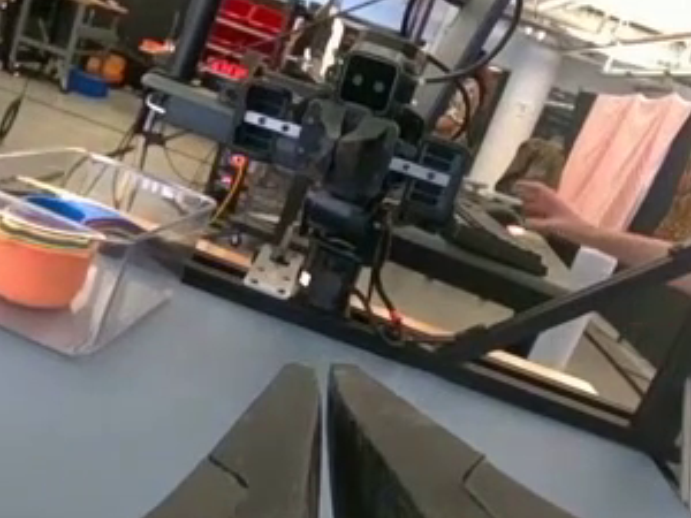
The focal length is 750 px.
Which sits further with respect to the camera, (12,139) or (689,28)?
(689,28)

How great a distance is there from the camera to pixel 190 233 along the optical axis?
66.6 centimetres

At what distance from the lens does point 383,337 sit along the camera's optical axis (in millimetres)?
762

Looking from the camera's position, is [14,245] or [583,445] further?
[583,445]

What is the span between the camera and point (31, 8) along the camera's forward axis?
5.02 metres

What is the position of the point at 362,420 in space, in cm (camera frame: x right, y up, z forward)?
(0.2, -1.8, 8.6)

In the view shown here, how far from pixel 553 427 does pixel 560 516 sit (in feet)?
2.38

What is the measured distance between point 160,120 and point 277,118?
2.221 feet

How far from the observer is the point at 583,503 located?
2.016 feet

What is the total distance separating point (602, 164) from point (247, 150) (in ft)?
14.76

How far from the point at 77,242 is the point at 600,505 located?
45.6 cm

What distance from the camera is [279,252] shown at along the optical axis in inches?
34.55

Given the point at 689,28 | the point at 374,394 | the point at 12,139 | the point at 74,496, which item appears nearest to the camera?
the point at 374,394

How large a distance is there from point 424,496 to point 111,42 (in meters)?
5.58

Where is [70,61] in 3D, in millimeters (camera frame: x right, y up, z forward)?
(-1962, 1411, 5112)

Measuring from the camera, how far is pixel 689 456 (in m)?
0.73

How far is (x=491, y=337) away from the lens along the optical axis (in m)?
0.78

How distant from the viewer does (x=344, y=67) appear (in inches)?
23.85

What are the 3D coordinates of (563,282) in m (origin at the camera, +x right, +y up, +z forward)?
(0.328, -0.036, 1.190)

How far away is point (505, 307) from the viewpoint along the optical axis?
116.4 centimetres

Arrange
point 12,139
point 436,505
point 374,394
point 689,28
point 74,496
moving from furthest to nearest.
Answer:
point 689,28 → point 12,139 → point 74,496 → point 374,394 → point 436,505

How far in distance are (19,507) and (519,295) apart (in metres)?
0.91

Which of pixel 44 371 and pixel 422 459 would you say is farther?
pixel 44 371
